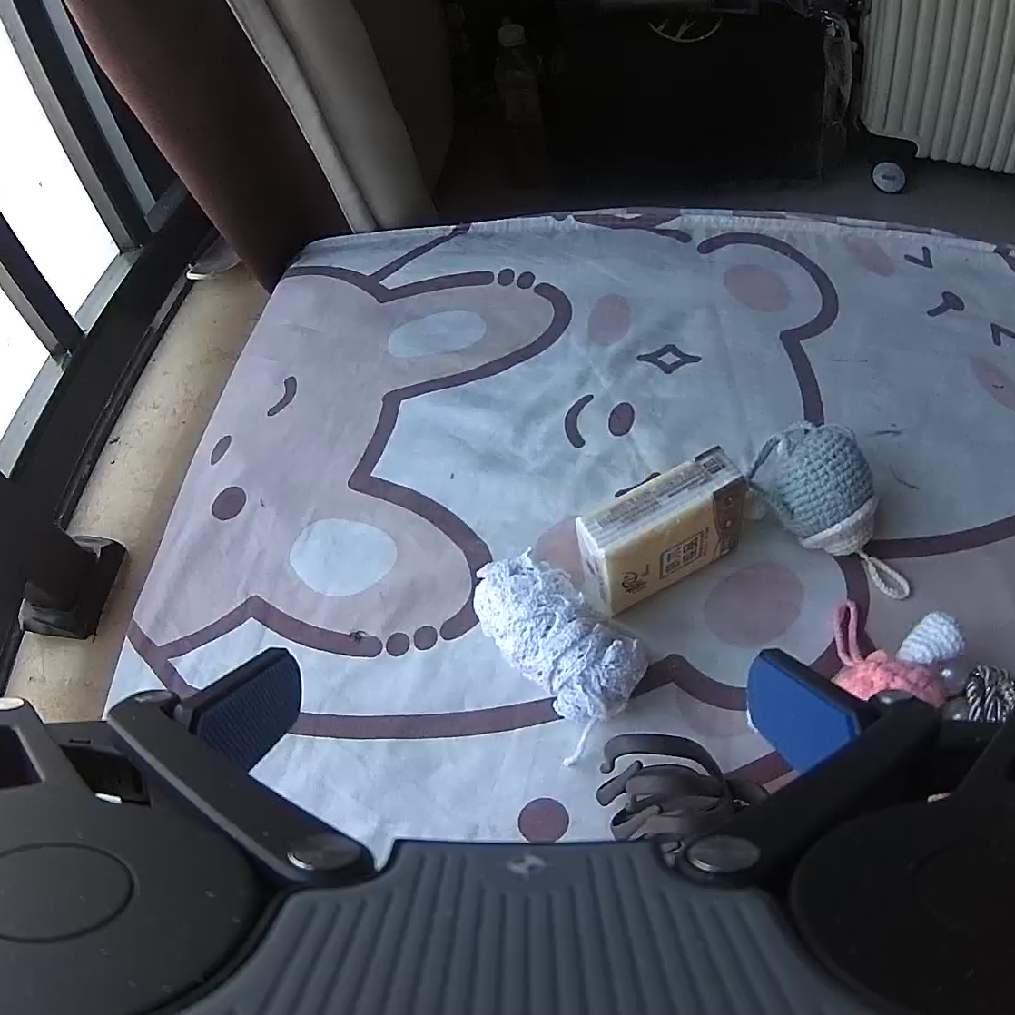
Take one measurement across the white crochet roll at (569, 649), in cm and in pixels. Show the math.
Actual span ≈ 8.0 cm
Edge pixels: (511, 558), (611, 714)
Span in the image = sqrt((611 - 511)^2 + (714 - 558)^2) = 185 px
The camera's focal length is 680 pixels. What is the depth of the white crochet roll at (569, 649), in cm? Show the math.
Depth = focal length * actual span / span in the image = 680 * 8.0 / 185 = 29.4 cm
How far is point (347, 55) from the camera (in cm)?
38.4
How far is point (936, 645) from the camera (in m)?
0.24
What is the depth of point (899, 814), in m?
0.06
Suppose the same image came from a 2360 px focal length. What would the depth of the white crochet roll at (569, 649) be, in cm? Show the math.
Depth = focal length * actual span / span in the image = 2360 * 8.0 / 185 = 102.1 cm
